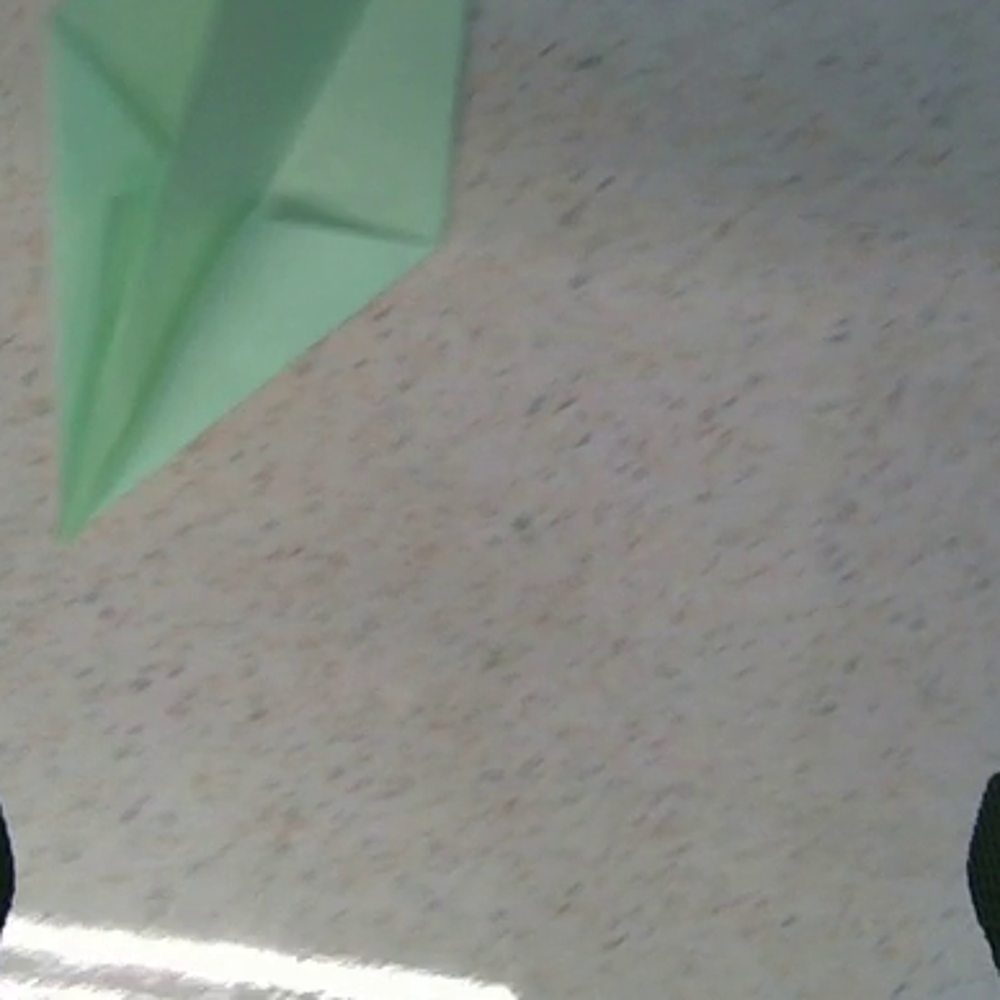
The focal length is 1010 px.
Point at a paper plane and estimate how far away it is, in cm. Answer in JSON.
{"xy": [253, 135], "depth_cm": 27.3}
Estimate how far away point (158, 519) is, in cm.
27.0
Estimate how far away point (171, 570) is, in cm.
26.9
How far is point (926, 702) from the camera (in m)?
0.28
